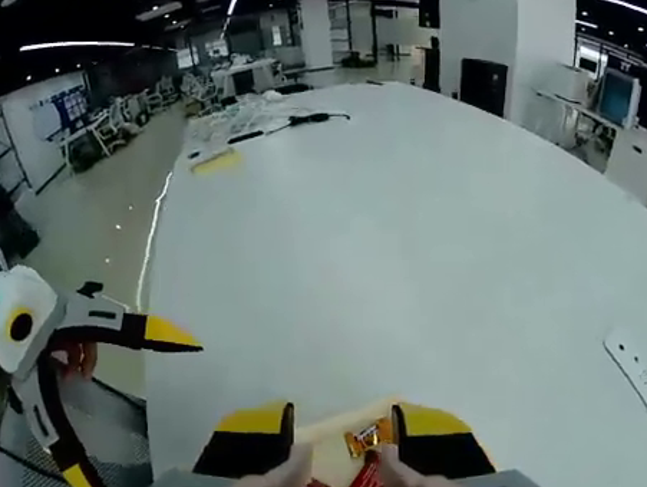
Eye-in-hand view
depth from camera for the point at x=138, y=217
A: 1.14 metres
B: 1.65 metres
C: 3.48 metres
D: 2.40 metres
D: 2.40 metres
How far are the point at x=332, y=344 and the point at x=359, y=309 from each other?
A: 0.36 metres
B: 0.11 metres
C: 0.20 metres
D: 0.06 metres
D: 0.06 metres
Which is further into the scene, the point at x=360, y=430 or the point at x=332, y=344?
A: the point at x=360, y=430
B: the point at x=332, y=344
B: the point at x=332, y=344
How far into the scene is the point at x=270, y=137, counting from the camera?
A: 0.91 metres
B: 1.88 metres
A: 0.91 metres
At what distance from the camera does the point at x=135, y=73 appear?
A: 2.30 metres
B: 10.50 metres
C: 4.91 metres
C: 4.91 metres
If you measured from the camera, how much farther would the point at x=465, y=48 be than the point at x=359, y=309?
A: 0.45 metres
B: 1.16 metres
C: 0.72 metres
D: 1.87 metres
D: 1.87 metres
